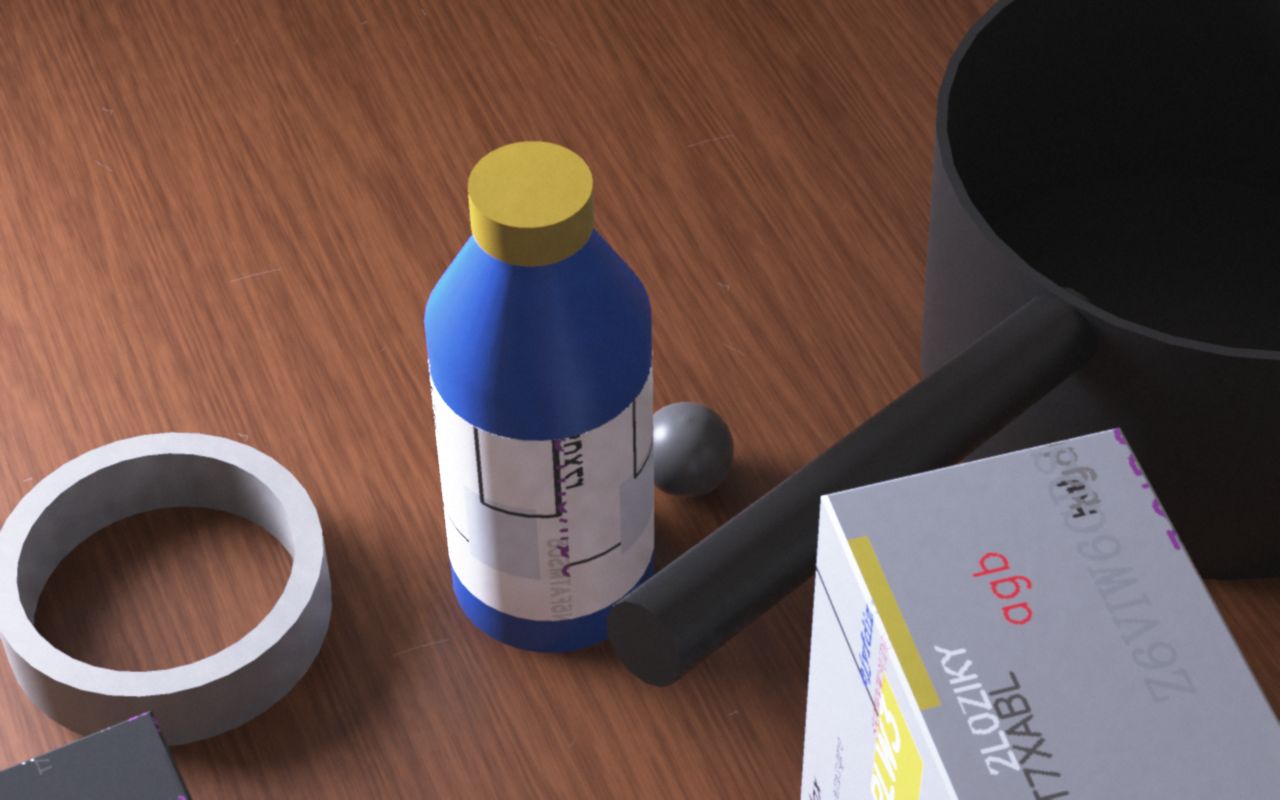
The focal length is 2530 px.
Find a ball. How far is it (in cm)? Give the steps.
Pixel: (690, 449)
Edge pixels: (693, 403), (693, 496)
Size in the image = 496 − 403 = 93 px
Actual size ≈ 2.7 cm
Depth = focal length × actual size ÷ size in the image = 2530 × 2.7 ÷ 93 = 73.5 cm
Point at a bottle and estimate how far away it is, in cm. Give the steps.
Pixel: (542, 407)
Edge pixels: (433, 399), (652, 394)
Size in the image = √((652 − 433)² + (399 − 394)²) = 219 px
Actual size ≈ 5.6 cm
Depth = focal length × actual size ÷ size in the image = 2530 × 5.6 ÷ 219 = 64.7 cm
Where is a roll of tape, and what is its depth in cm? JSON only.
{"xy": [140, 488], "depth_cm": 72.9}
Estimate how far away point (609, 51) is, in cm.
87.0
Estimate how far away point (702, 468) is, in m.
0.720
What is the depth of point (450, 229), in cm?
81.3
